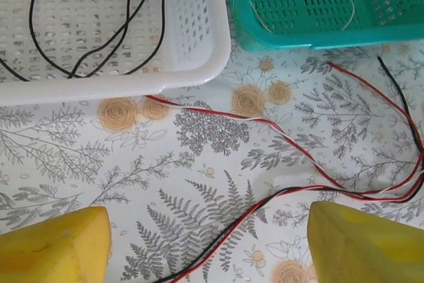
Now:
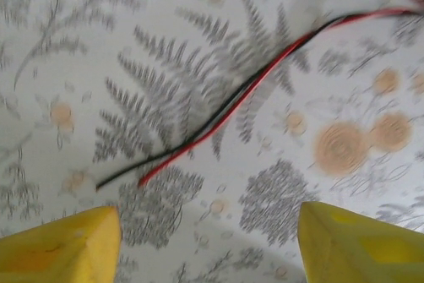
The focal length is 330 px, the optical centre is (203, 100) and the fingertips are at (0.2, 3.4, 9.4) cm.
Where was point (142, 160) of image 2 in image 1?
[154, 281]
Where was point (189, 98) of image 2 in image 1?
[189, 237]
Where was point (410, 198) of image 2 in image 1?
out of view
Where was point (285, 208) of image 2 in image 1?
out of view
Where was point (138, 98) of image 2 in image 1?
[156, 235]
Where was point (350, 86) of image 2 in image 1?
[293, 234]
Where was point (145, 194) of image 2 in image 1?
out of view
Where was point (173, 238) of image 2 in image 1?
out of view
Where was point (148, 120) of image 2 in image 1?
[161, 251]
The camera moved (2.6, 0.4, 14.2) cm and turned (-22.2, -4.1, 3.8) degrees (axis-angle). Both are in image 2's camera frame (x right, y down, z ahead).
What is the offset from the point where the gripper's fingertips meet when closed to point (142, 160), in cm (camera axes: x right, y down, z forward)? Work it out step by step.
Same point in image 1: (154, 281)
Lens distortion: small
Corrected for the turn = (154, 281) rotated by (22.2, 4.1, -3.8) degrees = (189, 139)
Parallax in x = 189 - 142 = 47 px
Pixels from centre = 189 - 203 = -14 px
Depth = (focal length * move right - pixels from centre * move ahead) / parallax = (330 * 2.6 - (-14) * 14.2) / 47 = (858 - (-198.8)) / 47 = 1056.8 / 47 = 22.5 cm
Right of the camera = (x - centre x) * depth / focal length = (142 - 203) * 22.5 / 330 = -4.2 cm
Down from the camera = (y - centre y) * depth / focal length = (160 - 100) * 22.5 / 330 = 4.1 cm
Offset = (right, down, depth) - fingertips = (-4.2, 4.1, 22.5) - (0.2, 3.4, 9.4) = (-4.4, 0.7, 13.1) cm
Would closing now pinch that exact spot? no
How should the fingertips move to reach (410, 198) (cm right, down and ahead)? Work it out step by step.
Same point in image 1: out of view, so can't triangulate
Estimated depth ≈ 24.8 cm
Right of the camera ≈ 15.8 cm
Down from the camera ≈ 7.5 cm
Offset = (right, down, depth) - fingertips = (15.8, 7.5, 24.8) - (0.2, 3.4, 9.4) = (15.6, 4.1, 15.4) cm
Would closing now pinch that exact spot? no
